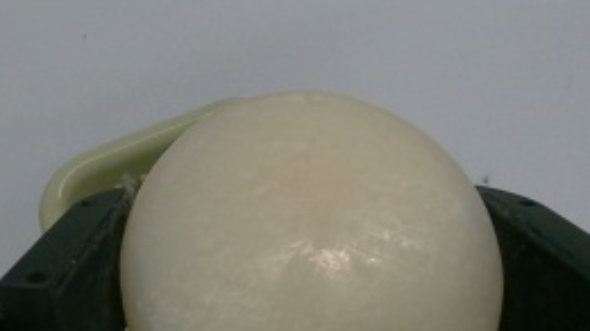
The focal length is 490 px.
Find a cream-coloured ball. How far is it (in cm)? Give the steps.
Location: (312, 266)
Opposite edges: (121, 277), (500, 277)
Size in the image = 500 − 121 = 379 px
Physical size ≈ 6.0 cm
Distance = focal length × physical size / size in the image = 490 × 6.0 / 379 = 7.8 cm
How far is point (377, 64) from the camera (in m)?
0.214
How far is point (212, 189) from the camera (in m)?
0.078
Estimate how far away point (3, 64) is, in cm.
21.7
